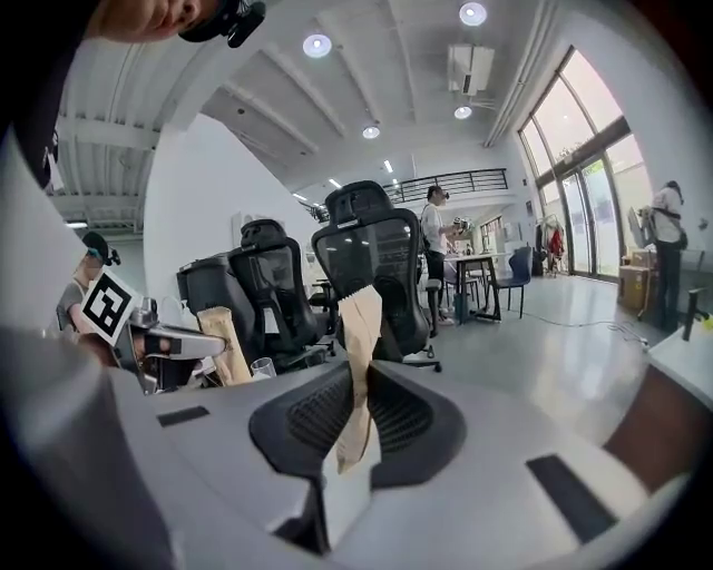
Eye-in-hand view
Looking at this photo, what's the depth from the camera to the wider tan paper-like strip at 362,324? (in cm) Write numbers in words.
ten centimetres

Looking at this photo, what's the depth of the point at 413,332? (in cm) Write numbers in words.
seventy-three centimetres

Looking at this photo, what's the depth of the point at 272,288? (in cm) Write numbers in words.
ninety-four centimetres

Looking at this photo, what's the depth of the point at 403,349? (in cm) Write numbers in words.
seventy-three centimetres

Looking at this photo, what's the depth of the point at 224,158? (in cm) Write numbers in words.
two hundred two centimetres

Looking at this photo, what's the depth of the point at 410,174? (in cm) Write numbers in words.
five hundred fourteen centimetres

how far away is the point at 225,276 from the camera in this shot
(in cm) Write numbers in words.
ninety-nine centimetres

